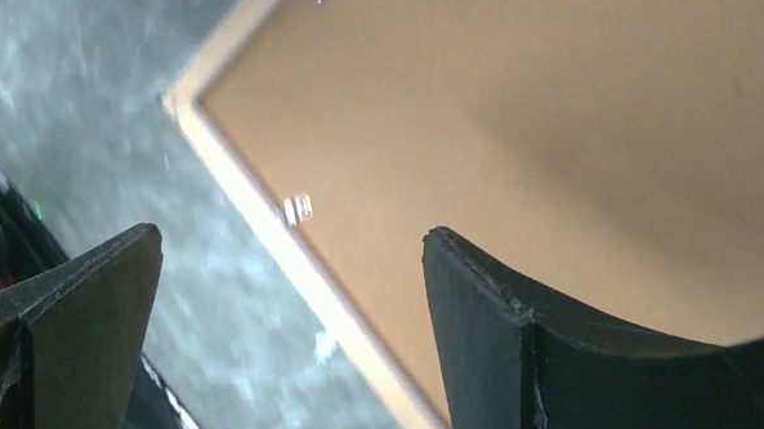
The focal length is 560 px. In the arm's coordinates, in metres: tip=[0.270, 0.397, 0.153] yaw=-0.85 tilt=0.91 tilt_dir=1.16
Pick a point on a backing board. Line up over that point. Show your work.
Backing board: pixel (555, 80)
Spot straight below the gripper: (438, 189)
Gap right in the picture: about 0.050 m
Gap up in the picture: about 0.049 m
Picture right, in the arm's axes = (cos(yaw), sin(yaw)) = (cos(-0.85), sin(-0.85)) = (0.660, -0.751)
Picture up, in the arm's axes = (-sin(yaw), cos(yaw)) = (0.751, 0.660)
Move = gap right * picture right + gap up * picture up = 0.050 * (0.660, -0.751) + 0.049 * (0.751, 0.660) = (0.070, -0.005) m
Goal = tip + move = (0.270, 0.397) + (0.070, -0.005) = (0.340, 0.392) m
Distance to move = sqrt(0.070^2 + (-0.005)^2) = 0.070 m
Lined up before moving (within 0.02 m)? 0.070 >= 0.02, so no
